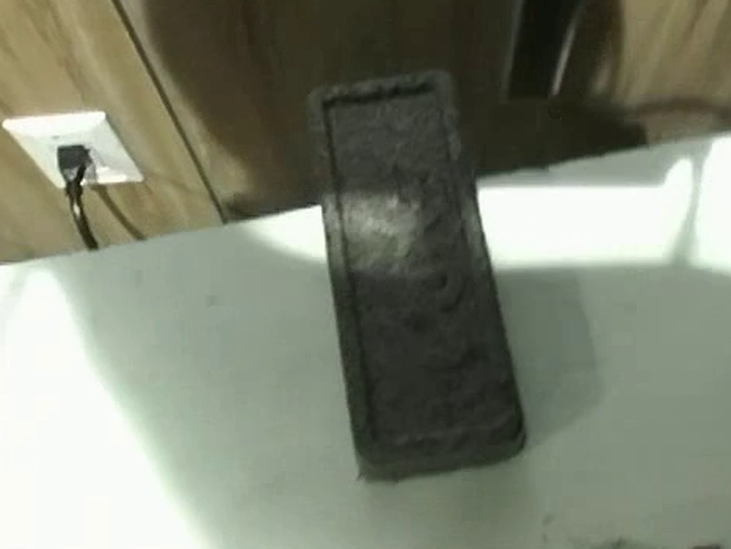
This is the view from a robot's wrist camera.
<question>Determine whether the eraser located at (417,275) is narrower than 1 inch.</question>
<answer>No.</answer>
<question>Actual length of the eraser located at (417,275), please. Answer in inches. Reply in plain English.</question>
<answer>I'd put the eraser located at (417,275) at 4.9 inches.</answer>
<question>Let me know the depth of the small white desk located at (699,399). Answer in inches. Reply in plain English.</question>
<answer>Estimated at 14.3 inches.</answer>
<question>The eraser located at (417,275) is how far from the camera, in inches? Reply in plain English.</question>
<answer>13.6 inches or so.</answer>
